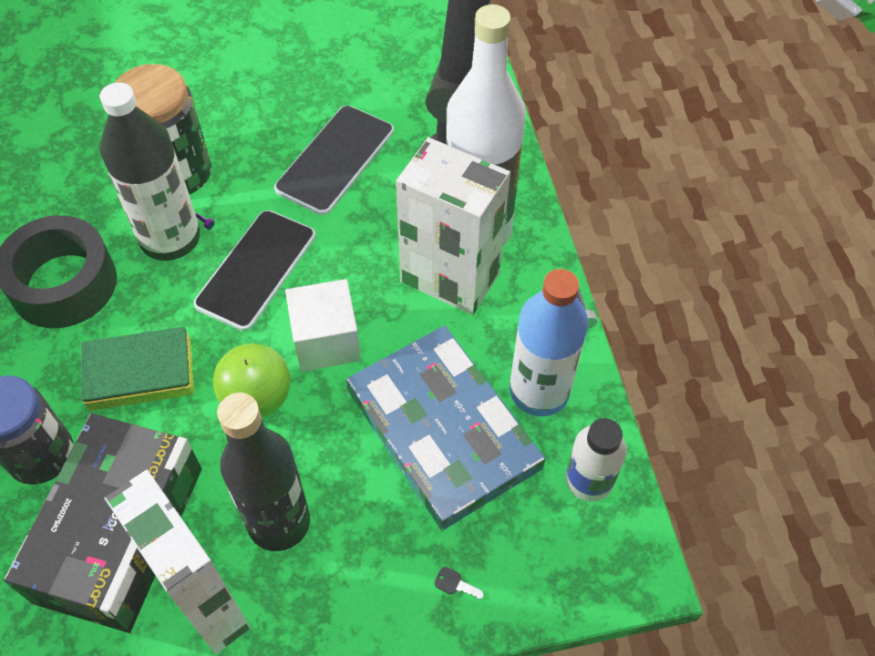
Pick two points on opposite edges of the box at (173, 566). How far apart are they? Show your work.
Real size: about 3.6 cm
Edges: (158, 577), (201, 548)
Size in the image = sqrt((201 - 158)^2 + (577 - 548)^2) = 52 px
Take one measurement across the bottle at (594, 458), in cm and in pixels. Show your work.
Real size: about 4.6 cm
Edges: (571, 451), (620, 467)
Size in the image = sqrt((620 - 571)^2 + (467 - 451)^2) = 52 px
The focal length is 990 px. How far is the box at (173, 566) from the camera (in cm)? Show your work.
Depth = focal length * real size / size in the image = 990 * 3.6 / 52 = 68.5 cm
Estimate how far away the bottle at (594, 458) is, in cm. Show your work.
Depth = focal length * real size / size in the image = 990 * 4.6 / 52 = 87.6 cm
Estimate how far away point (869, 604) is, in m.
1.787
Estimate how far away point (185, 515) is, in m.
0.932
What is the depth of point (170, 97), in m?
1.027
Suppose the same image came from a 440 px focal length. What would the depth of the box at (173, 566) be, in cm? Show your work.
Depth = focal length * real size / size in the image = 440 * 3.6 / 52 = 30.5 cm
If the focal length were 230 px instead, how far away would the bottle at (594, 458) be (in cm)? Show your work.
Depth = focal length * real size / size in the image = 230 * 4.6 / 52 = 20.3 cm
